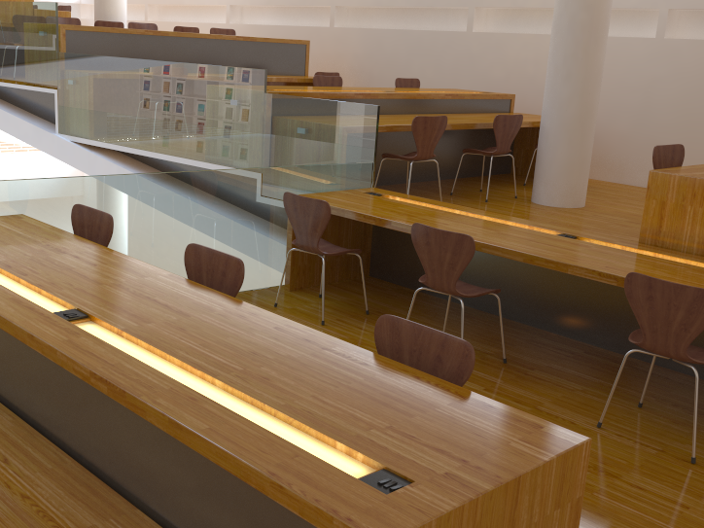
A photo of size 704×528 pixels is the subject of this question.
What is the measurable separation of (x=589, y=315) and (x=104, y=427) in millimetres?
3122

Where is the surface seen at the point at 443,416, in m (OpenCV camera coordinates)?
(0.23, 0.39, 2.20)

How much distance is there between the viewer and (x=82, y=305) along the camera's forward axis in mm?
2893

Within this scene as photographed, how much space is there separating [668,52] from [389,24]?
372cm

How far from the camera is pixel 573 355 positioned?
4.59m

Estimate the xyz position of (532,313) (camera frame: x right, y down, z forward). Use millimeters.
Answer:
(1043, 288, 5026)

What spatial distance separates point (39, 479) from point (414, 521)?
3.93 feet

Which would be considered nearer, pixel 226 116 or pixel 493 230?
pixel 493 230

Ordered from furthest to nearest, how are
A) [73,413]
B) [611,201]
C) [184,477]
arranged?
[611,201] > [73,413] > [184,477]

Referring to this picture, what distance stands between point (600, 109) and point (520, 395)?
5342mm

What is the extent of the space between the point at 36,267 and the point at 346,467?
1.89m

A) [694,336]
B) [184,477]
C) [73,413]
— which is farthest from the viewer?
[694,336]

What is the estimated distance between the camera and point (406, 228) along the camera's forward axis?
15.3 ft

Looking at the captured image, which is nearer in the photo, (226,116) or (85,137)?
(226,116)

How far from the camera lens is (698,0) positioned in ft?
25.6

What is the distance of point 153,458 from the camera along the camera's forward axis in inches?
86.3

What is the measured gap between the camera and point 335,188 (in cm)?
564

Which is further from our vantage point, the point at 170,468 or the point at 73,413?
the point at 73,413

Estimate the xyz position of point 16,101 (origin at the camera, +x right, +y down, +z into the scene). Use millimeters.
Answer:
(-3608, -1744, 9179)

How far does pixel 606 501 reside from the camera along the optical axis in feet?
10.1

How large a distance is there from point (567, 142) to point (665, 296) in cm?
359

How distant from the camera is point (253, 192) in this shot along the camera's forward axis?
17.1ft

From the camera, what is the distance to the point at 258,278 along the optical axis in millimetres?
5389
